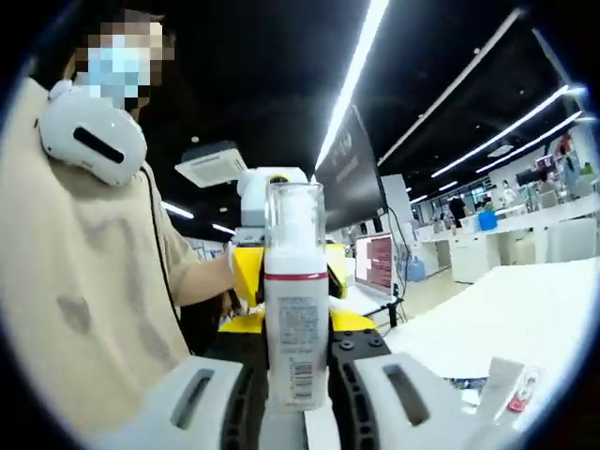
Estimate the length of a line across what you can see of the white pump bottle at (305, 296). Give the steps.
Real size ≈ 2.9 cm
Opposite edges: (265, 297), (328, 296)
Size in pixels = √((328 - 265)² + (297 - 296)²) = 63 px
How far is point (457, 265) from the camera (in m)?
2.216
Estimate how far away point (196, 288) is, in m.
0.355
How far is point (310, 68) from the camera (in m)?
1.518
